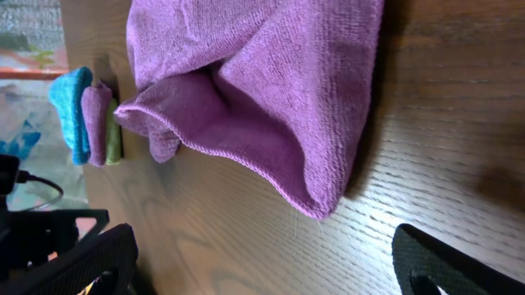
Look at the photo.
If the green cloth at (113, 150) were slid sideways to the farther side edge of the photo, which edge would it reach, right or left?
Answer: right
If the robot kept only the right half of the image, would the green cloth at (113, 150) still be visible?
Answer: no
